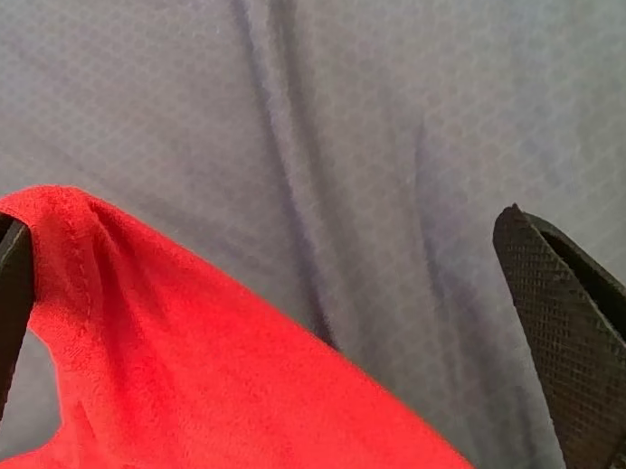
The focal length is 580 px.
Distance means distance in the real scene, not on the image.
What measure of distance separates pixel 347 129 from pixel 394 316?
0.076 metres

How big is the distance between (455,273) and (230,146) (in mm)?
106

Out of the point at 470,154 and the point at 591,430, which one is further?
the point at 470,154

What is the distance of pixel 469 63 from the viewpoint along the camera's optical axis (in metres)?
0.229

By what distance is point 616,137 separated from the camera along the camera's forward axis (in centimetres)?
21.5

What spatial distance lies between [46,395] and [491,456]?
0.637 ft

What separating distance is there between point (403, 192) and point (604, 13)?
9.2cm

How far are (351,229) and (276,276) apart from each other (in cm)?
3.7

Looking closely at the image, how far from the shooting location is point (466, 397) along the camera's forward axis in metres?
0.229

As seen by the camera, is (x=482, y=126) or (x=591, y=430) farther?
(x=482, y=126)

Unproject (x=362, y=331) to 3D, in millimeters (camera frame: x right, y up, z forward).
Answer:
(18, -38, 234)

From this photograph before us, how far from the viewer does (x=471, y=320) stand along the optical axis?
0.750 feet

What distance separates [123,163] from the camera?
26.3cm

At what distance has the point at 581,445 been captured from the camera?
96 millimetres

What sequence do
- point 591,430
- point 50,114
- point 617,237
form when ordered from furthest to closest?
point 50,114 → point 617,237 → point 591,430

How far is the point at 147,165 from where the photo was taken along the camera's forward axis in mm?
260

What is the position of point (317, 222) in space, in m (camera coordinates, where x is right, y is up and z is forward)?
(0.001, 0.005, 0.235)

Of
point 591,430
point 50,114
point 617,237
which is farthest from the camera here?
point 50,114

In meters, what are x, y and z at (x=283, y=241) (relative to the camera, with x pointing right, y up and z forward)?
(-0.013, -0.003, 0.243)

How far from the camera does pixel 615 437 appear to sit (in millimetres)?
87

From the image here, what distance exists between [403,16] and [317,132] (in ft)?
0.184

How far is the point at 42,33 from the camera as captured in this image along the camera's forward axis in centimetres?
28.2
